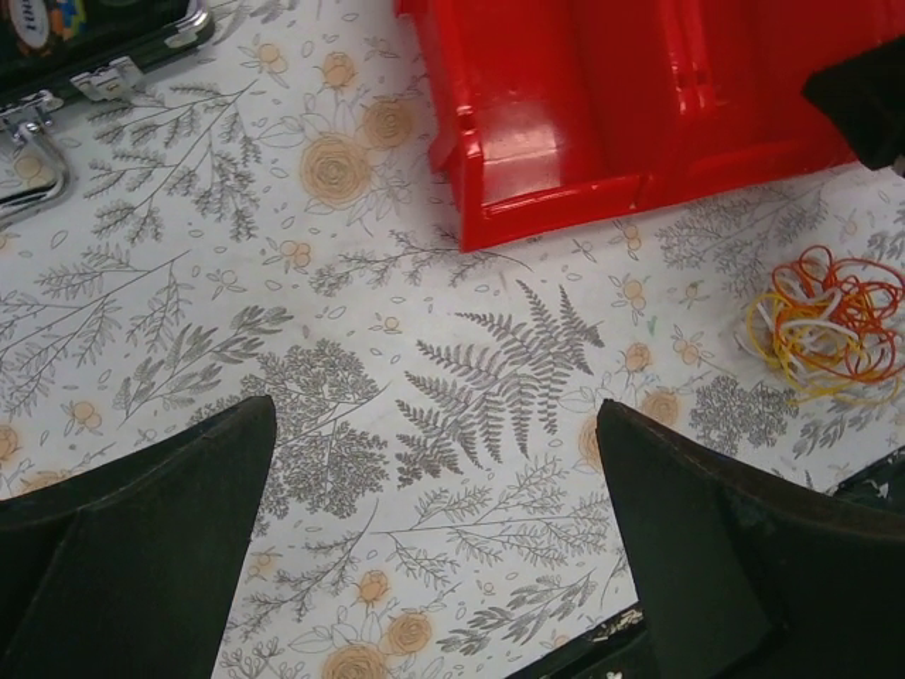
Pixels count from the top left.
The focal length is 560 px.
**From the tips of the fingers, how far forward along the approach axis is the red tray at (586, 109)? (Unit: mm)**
246 millimeters

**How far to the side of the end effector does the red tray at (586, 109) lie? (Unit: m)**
Right: 0.089 meters

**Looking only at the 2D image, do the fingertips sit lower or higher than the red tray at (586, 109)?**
Lower

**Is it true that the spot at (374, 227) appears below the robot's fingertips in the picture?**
No

